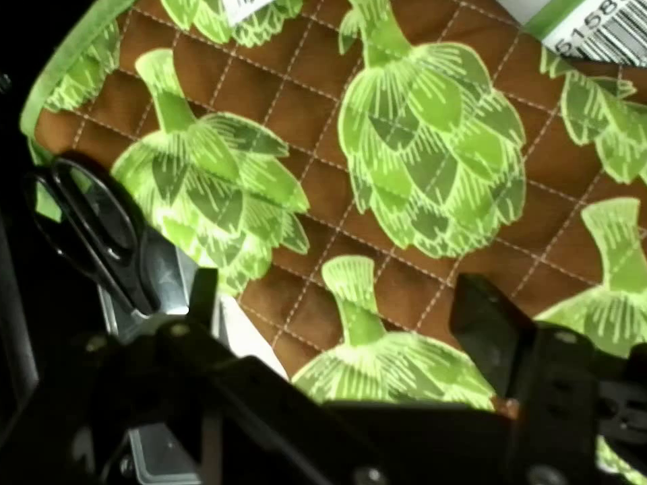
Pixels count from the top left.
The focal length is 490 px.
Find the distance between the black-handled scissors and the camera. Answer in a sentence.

The depth of the black-handled scissors is 21.1 centimeters.

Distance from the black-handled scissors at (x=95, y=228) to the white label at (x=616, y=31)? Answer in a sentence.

The distance from the white label at (x=616, y=31) to the black-handled scissors at (x=95, y=228) is 20.9 centimeters.

